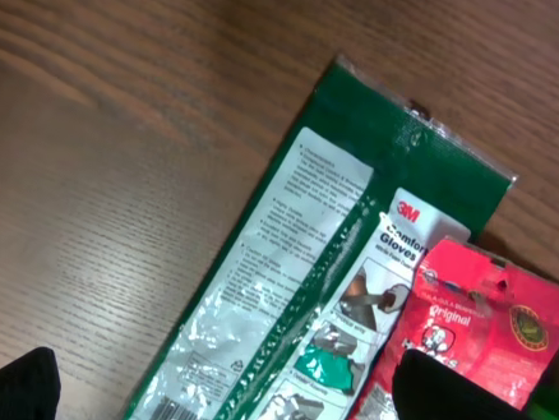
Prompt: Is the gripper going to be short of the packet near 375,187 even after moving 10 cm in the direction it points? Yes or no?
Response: Yes

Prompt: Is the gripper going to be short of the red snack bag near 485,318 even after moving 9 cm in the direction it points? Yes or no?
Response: Yes

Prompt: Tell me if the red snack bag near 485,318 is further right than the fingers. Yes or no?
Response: Yes

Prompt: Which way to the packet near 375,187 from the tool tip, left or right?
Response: Right

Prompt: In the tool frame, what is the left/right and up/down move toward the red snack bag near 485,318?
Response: 15.9 cm right, then 8.8 cm down

